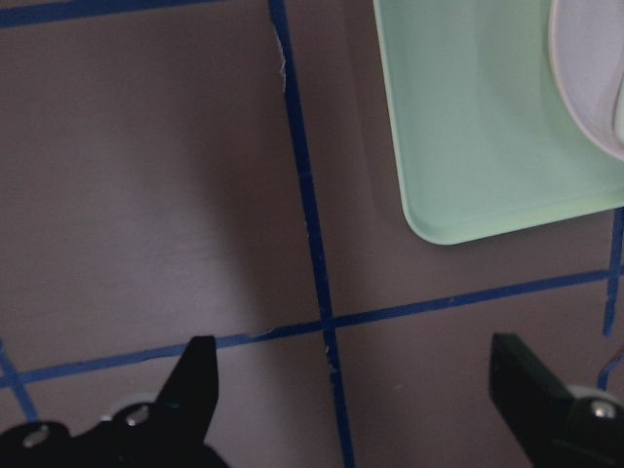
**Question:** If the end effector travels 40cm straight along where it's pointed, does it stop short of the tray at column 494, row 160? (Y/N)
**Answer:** N

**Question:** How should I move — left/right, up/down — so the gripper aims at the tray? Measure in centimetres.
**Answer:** Right: 10.8cm, up: 5.4cm

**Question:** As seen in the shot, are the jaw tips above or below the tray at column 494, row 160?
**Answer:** Below

